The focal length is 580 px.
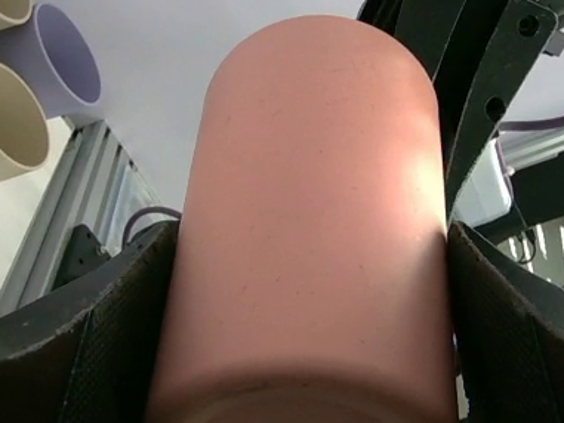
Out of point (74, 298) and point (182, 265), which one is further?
point (182, 265)

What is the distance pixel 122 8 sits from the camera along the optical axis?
695 mm

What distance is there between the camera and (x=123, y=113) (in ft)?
2.582

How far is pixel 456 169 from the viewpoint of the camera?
0.667 ft

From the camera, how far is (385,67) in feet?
0.540

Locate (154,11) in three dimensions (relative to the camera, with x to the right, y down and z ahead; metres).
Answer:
(-0.155, -0.245, 0.700)

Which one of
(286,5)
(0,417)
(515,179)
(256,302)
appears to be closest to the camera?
(0,417)

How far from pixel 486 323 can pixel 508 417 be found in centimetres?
1.9

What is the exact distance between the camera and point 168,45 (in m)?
0.729

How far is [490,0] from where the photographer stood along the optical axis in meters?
0.202

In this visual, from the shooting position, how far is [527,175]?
99.0 centimetres

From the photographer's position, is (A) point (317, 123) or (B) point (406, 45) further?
(B) point (406, 45)

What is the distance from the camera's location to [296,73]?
0.157m

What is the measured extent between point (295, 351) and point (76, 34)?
0.447m

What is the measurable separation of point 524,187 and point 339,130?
947 mm

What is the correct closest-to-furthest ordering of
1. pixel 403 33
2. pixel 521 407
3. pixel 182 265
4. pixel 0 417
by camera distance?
pixel 0 417
pixel 521 407
pixel 182 265
pixel 403 33

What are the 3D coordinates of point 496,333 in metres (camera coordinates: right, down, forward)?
(0.040, 0.023, 0.109)

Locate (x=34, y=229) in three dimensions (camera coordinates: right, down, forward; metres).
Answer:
(-0.235, 0.017, 0.569)

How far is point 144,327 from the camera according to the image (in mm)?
126

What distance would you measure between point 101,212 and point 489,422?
2.068 ft

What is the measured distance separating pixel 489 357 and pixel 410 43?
0.124 meters

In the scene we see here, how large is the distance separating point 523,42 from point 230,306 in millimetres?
151

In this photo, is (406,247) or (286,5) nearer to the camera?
(406,247)
